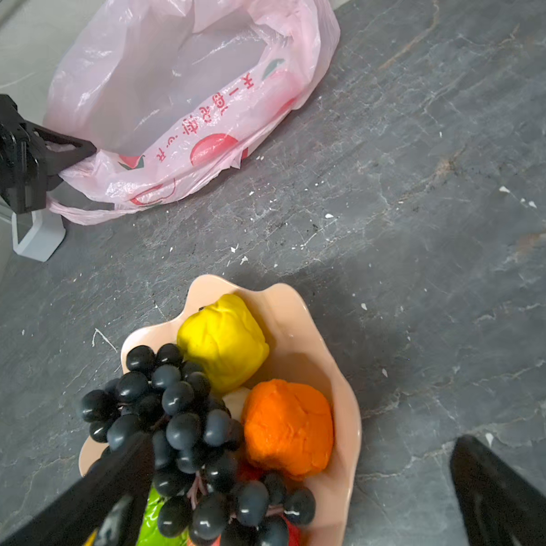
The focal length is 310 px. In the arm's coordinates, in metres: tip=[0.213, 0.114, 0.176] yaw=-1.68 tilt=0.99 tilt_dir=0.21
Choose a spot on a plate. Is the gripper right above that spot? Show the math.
Plate: at (301, 326)
Going straight down, the gripper lands at: (396, 435)
Error right in the picture ≈ -0.055 m
Error up in the picture ≈ 0.073 m
Picture right, in the arm's axes = (cos(yaw), sin(yaw)) = (cos(-1.68), sin(-1.68)) = (-0.109, -0.994)
Picture up, in the arm's axes = (-sin(yaw), cos(yaw)) = (0.994, -0.109)
Move = error right × picture right + error up × picture up = -0.055 × (-0.109, -0.994) + 0.073 × (0.994, -0.109) = (0.079, 0.047) m
New position = tip + move = (0.213, 0.114) + (0.079, 0.047) = (0.292, 0.161) m
Distance to move = √(0.079² + 0.047²) = 0.092 m
Lined up (within 0.02 m)? 0.092 ≥ 0.02, so no
